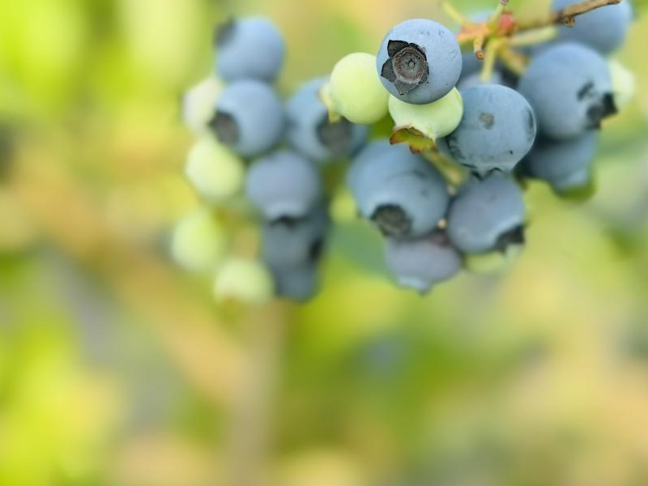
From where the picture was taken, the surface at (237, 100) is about 22 cm away.
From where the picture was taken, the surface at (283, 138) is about 22 cm away.
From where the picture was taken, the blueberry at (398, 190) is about 20 cm away.
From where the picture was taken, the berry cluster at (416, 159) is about 20 cm away.
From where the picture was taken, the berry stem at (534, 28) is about 21 cm away.
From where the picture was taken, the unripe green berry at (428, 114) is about 18 cm away.
